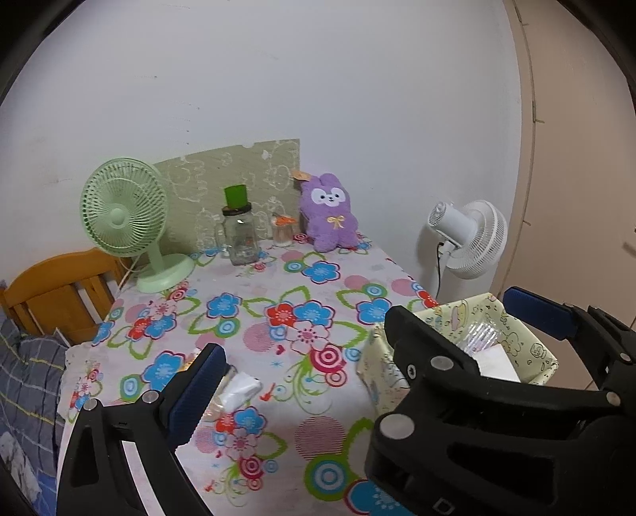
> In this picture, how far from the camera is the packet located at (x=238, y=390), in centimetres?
~26.9 cm
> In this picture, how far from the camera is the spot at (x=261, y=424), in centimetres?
~25.1 cm
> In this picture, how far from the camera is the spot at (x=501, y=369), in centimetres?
~21.4 cm
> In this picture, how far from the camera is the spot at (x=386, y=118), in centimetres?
~61.9 cm
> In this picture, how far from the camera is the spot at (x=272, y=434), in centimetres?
~24.0 cm
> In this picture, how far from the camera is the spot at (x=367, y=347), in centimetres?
~26.3 cm
